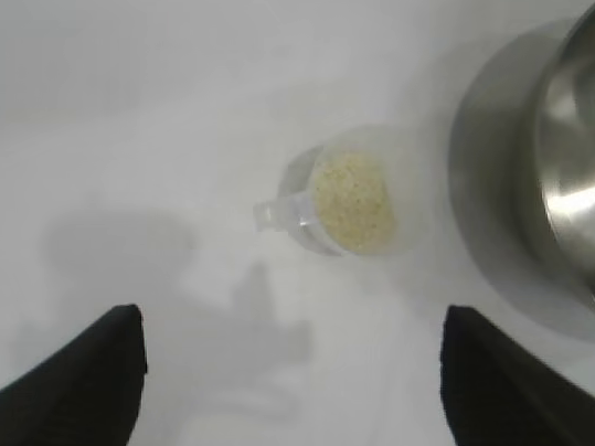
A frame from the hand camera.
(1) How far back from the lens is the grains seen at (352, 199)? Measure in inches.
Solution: 13.7 inches
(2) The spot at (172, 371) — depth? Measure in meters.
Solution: 0.343 meters
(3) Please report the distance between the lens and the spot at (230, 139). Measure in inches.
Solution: 14.3 inches
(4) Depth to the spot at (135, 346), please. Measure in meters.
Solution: 0.115 meters
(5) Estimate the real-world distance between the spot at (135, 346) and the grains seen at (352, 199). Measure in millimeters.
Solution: 245 millimeters
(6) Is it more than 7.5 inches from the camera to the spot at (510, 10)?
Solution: yes
